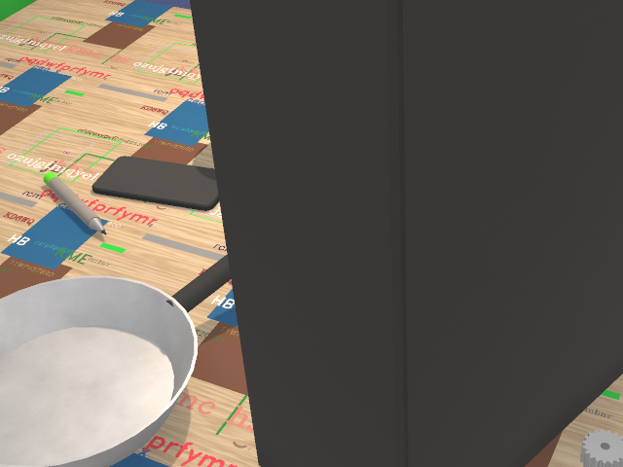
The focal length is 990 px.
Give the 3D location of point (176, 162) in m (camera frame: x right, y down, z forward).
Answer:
(-0.165, -0.086, 1.220)

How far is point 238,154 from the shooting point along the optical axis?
624 millimetres

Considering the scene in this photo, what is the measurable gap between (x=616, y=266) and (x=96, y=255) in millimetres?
562

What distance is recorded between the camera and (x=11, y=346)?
95.9 centimetres

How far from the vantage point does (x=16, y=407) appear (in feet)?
2.947

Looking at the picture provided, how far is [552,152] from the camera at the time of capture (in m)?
0.627

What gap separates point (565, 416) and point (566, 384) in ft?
0.137

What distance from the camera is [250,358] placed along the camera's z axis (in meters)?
0.747

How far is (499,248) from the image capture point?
2.066ft

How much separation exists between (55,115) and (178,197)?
0.960ft

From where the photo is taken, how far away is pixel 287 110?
562 millimetres

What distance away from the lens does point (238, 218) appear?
663mm

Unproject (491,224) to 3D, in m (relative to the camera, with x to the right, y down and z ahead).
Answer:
(0.111, -0.006, 0.609)

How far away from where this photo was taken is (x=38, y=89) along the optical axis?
1400 mm

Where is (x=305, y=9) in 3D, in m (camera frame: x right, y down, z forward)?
(-0.003, -0.115, 0.509)

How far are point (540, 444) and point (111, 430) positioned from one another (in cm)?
36.7
